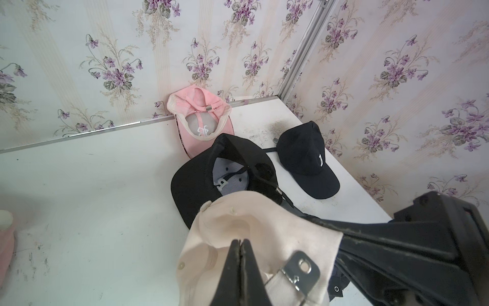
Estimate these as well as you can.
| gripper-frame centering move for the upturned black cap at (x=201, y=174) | 0.095 meters to the left, 0.142 meters down |
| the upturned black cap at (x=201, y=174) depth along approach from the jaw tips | 0.276 meters |
